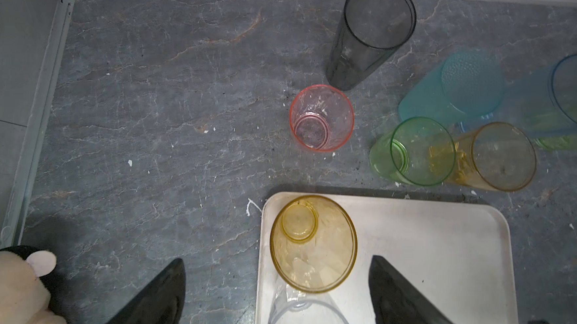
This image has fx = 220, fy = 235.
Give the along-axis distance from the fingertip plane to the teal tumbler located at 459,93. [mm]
About 201 millimeters along the axis.
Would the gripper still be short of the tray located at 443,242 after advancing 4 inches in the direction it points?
yes
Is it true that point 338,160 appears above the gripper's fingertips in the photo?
Yes.
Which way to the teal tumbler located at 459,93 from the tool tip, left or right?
Confirmed: right.
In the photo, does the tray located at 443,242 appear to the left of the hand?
no
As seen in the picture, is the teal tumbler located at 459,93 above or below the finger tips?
The teal tumbler located at 459,93 appears above the finger tips in the picture.
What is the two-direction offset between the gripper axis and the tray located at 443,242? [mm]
Shift 259 millimeters to the right and 190 millimeters down.
